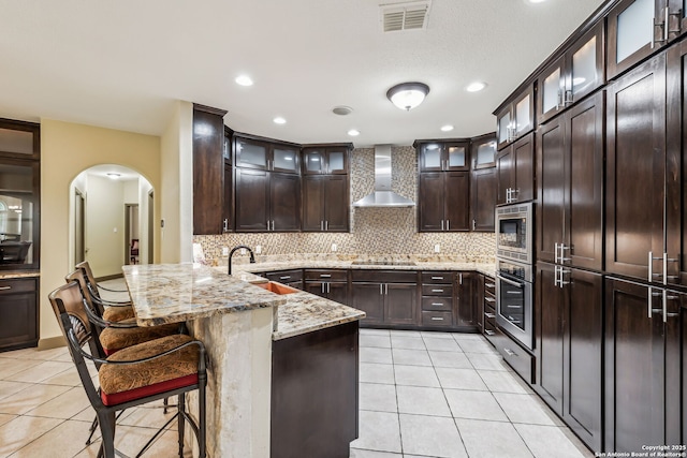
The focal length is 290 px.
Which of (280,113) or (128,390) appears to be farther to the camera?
(280,113)

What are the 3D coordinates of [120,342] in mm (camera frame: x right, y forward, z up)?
(-1362, 1767, -696)

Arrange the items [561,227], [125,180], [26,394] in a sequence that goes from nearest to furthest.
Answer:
[561,227] → [26,394] → [125,180]

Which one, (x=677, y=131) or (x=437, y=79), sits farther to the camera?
(x=437, y=79)

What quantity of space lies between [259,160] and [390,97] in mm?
2271

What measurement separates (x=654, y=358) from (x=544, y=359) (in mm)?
1036

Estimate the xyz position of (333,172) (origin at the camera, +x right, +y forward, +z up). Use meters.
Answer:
(-0.17, 4.71, 0.93)

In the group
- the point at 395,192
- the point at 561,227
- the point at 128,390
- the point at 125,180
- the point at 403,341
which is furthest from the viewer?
the point at 125,180

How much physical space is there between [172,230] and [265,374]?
8.43 ft

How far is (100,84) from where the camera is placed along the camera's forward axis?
2.69 metres

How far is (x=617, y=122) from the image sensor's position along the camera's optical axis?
5.28ft

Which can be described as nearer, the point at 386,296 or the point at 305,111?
the point at 305,111

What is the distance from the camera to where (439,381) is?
2.76 metres

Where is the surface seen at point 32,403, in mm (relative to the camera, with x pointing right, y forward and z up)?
(-2574, 2393, -1449)

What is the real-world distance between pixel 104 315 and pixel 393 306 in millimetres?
3205

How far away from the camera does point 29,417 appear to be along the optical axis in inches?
87.1

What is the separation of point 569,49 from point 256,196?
3.74 meters

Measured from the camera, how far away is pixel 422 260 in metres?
4.71

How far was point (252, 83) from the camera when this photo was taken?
2693 millimetres

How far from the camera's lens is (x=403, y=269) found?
4094 millimetres

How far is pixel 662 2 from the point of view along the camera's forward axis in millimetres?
1366

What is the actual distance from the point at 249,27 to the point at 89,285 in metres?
2.21

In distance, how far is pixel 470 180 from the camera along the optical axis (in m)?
4.35
